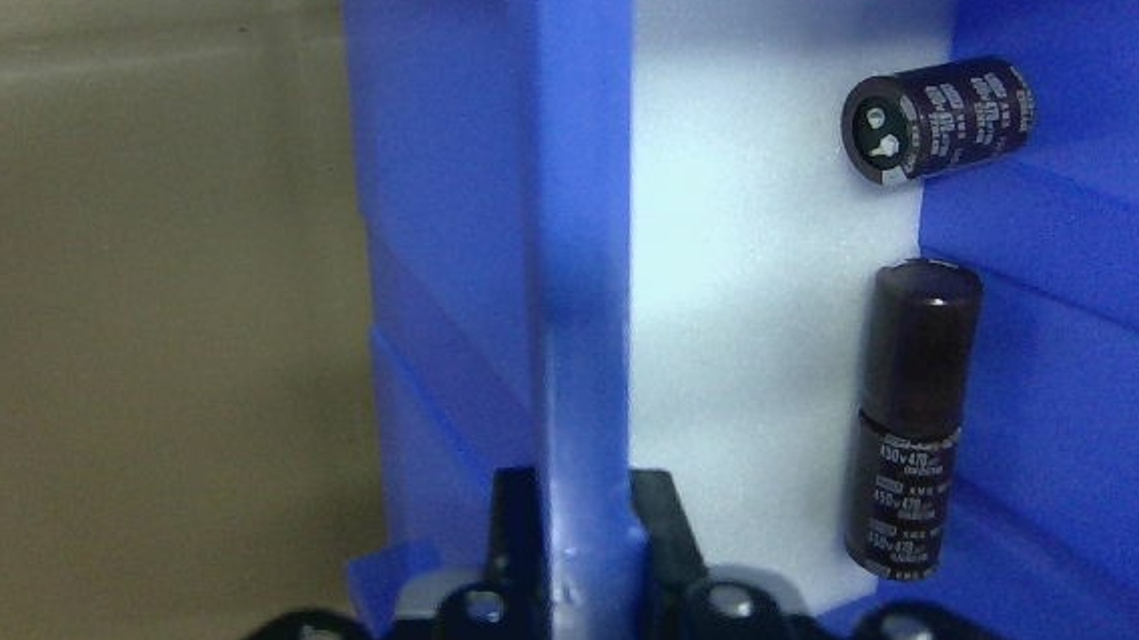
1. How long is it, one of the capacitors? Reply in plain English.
Approximately 0.094 m.
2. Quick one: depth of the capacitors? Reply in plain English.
Its depth is about 0.252 m.
